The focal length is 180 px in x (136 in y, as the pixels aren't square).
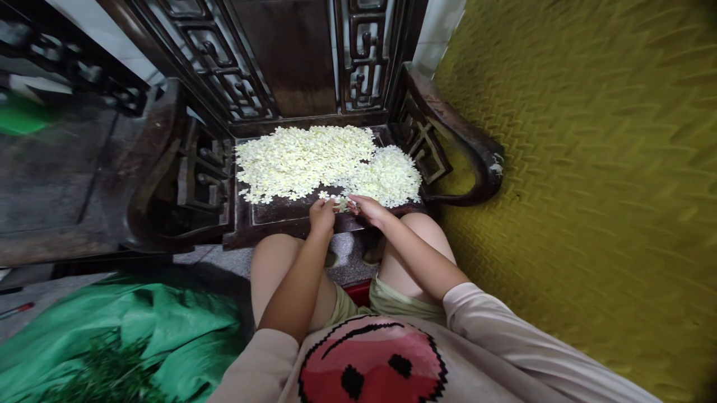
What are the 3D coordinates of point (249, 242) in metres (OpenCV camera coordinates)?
(-0.283, 0.144, 0.481)

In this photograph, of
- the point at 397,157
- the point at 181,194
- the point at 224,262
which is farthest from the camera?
the point at 224,262

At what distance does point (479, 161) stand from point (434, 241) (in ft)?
0.734

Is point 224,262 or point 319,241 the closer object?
point 319,241

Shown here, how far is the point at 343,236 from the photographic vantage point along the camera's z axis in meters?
0.821

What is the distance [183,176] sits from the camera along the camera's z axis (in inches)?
14.55

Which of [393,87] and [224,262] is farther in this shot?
[224,262]

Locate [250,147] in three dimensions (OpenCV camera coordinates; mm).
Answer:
(-328, -228, 561)

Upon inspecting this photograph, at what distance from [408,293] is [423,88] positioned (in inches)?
23.56

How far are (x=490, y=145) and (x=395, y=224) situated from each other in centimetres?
25.2

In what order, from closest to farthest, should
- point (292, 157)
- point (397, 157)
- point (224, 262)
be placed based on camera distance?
point (292, 157) → point (397, 157) → point (224, 262)

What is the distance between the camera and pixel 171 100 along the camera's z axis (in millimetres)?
384

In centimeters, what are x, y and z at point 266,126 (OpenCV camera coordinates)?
(-30.1, -34.5, 60.9)

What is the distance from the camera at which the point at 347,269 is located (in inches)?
30.66

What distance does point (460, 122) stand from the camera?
36.5cm

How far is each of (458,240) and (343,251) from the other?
19.06 inches

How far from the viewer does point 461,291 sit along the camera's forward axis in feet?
0.886

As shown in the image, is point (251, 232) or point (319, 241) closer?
point (319, 241)

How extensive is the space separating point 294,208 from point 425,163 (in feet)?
1.353

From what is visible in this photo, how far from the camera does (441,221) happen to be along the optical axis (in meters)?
0.558

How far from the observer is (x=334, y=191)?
54.9 centimetres

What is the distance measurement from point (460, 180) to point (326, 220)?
0.364m

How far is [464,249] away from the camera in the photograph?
46.2cm
